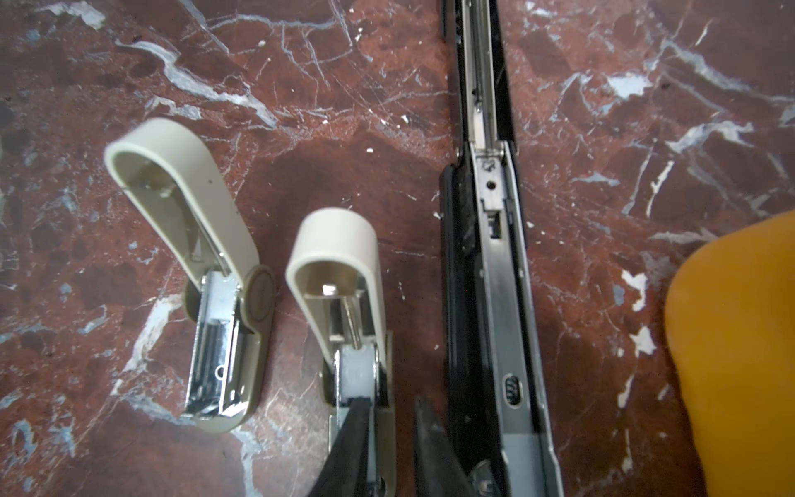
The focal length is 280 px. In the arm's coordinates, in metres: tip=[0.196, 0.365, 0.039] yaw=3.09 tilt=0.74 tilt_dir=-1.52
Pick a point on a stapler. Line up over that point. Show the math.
Stapler: at (495, 301)
Spot straight below the gripper: (386, 405)
Gap right in the picture ≈ 0.040 m
Gap up in the picture ≈ 0.033 m
Picture right, in the arm's axes = (cos(yaw), sin(yaw)) = (cos(3.09), sin(3.09)) = (-0.999, 0.052)
Picture up, in the arm's axes = (-sin(yaw), cos(yaw)) = (-0.052, -0.999)
Move = gap right · picture right + gap up · picture up = 0.040 · (-0.999, 0.052) + 0.033 · (-0.052, -0.999) = (-0.042, -0.031) m
Target = tip + move = (0.196, 0.365) + (-0.042, -0.031) = (0.154, 0.334) m
Length of the move = √((-0.042)² + (-0.031)²) = 0.052 m
Lined up to begin with (within 0.02 m)? 0.052 ≥ 0.02, so no
